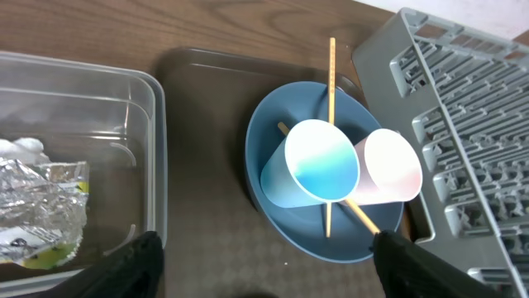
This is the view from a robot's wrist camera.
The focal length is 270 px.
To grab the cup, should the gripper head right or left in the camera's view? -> Right.
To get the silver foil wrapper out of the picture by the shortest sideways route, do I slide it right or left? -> Left.
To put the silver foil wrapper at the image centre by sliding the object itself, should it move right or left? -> Right.
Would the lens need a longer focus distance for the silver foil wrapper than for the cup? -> No.
